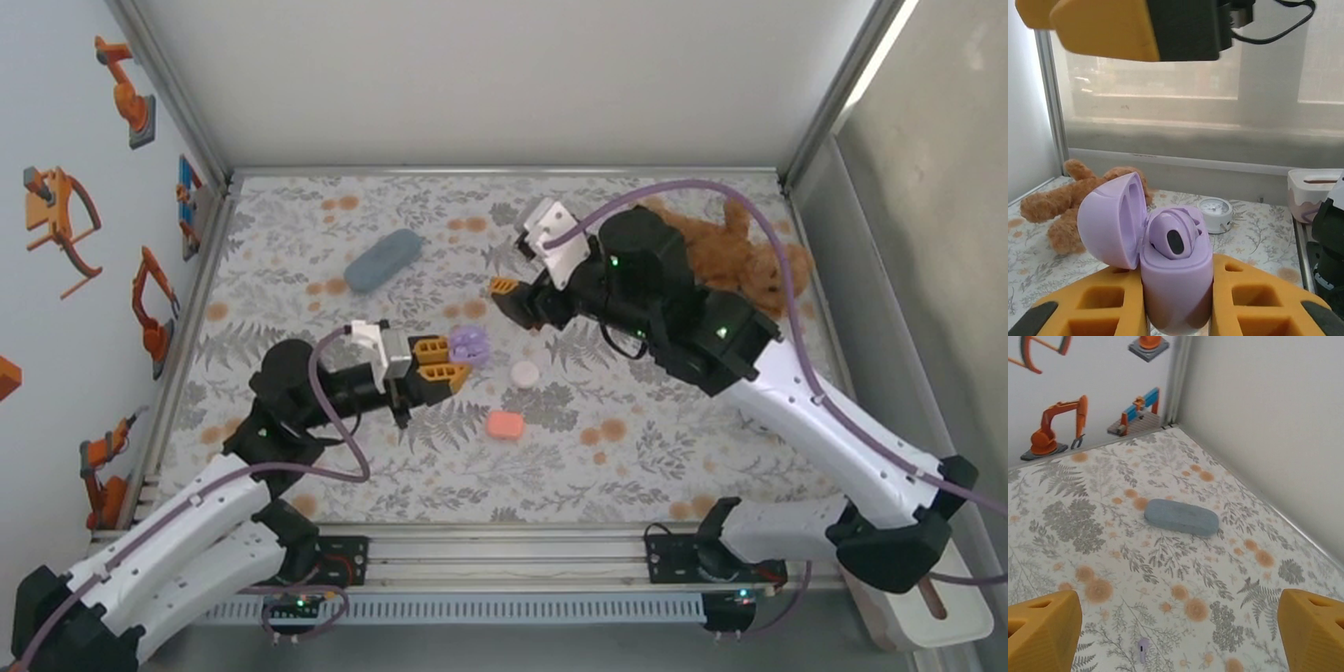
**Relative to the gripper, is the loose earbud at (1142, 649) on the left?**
yes

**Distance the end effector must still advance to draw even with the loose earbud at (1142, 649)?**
20.9 centimetres

